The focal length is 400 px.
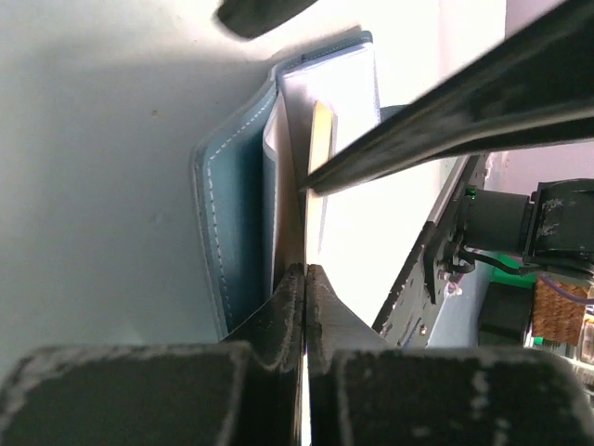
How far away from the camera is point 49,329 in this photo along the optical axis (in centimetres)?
9.7

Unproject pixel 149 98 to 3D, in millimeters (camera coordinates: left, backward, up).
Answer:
(39, -108, 33)

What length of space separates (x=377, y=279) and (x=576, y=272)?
0.196m

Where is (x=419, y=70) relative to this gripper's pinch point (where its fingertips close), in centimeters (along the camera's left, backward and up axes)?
(-8.1, -12.2, 12.3)

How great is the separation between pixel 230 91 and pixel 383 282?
19.2 cm

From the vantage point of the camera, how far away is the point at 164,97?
11.2 cm

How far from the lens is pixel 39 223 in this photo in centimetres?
9.1

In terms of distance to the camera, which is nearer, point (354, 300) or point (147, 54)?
point (147, 54)

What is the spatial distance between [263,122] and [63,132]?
0.059 meters

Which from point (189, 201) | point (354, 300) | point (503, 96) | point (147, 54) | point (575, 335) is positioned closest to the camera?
point (503, 96)

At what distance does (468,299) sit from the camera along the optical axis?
1.908 ft

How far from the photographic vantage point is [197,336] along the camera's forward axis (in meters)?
0.138

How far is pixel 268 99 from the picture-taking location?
135 millimetres

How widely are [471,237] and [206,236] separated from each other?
349 millimetres

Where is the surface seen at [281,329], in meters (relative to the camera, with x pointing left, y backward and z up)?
(0.003, -0.086, -0.023)

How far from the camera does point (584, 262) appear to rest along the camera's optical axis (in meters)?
0.327

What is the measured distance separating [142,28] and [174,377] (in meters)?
0.099

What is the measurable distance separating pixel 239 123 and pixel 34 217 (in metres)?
0.061

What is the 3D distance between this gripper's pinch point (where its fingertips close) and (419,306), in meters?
0.243

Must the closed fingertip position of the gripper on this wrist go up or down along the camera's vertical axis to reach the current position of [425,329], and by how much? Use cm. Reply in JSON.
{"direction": "down", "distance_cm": 8.2}

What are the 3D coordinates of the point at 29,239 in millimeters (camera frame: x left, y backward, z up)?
(59, -90, -4)

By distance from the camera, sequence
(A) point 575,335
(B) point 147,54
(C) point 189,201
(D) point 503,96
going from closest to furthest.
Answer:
(D) point 503,96
(B) point 147,54
(C) point 189,201
(A) point 575,335

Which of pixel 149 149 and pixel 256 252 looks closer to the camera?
pixel 149 149

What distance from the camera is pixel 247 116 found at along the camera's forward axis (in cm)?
12.7

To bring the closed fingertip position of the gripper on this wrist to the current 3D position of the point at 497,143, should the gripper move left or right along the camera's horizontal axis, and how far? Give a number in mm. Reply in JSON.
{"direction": "right", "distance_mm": 39}

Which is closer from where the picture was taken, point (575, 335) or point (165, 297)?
point (165, 297)

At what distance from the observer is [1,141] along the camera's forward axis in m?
0.082
